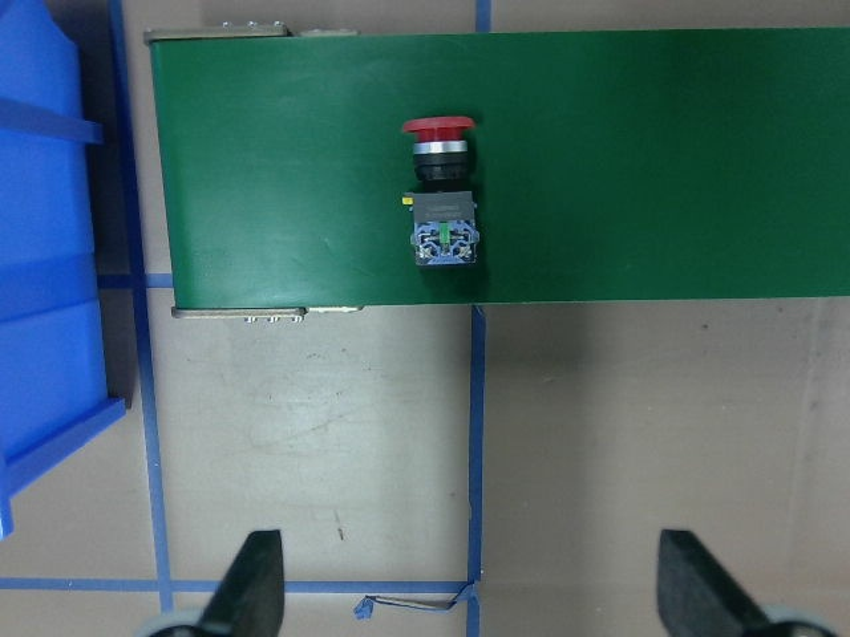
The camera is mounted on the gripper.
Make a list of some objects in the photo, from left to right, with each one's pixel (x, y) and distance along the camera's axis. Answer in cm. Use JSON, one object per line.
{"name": "blue plastic bin", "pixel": [53, 398], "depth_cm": 37.9}
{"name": "green conveyor belt", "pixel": [668, 163], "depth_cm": 35.0}

